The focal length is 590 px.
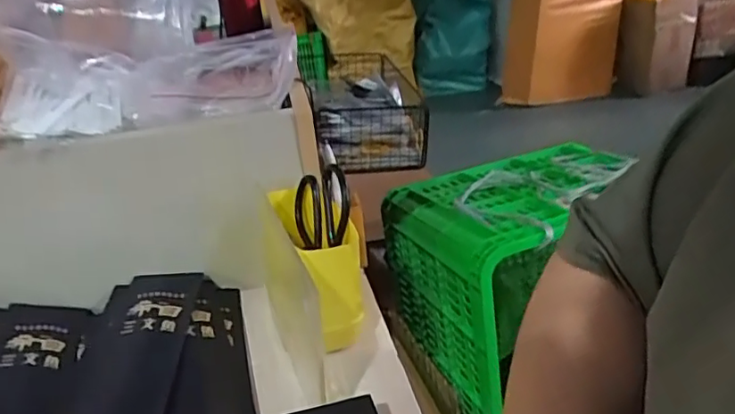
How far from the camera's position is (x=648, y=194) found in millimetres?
325

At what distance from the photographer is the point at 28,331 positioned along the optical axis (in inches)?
22.77

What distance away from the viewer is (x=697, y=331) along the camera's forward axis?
25.7 centimetres

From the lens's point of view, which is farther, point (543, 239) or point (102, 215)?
point (543, 239)

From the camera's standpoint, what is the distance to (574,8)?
2.411 meters

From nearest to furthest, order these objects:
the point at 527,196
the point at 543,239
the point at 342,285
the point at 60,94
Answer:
the point at 342,285 < the point at 60,94 < the point at 543,239 < the point at 527,196

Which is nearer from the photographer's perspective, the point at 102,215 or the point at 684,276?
the point at 684,276

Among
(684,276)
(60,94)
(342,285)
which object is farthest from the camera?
(60,94)

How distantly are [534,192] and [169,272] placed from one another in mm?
520

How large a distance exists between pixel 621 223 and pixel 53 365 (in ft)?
1.653

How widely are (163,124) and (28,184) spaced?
0.139 meters

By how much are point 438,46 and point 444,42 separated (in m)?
0.032

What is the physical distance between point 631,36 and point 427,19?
820 mm

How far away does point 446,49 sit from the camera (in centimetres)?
248.3

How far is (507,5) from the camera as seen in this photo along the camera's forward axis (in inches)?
89.22

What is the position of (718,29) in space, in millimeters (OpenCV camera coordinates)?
(1422, -717, 2392)

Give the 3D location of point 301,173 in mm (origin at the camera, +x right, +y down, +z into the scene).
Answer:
(-69, -35, 616)

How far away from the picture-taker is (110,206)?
23.28 inches

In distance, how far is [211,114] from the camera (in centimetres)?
59.3

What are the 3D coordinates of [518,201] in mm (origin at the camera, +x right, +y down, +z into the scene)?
(215, -8, 839)

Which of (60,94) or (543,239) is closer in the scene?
(60,94)

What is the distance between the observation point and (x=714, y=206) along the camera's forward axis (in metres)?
0.251

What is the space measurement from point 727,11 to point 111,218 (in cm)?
260.7
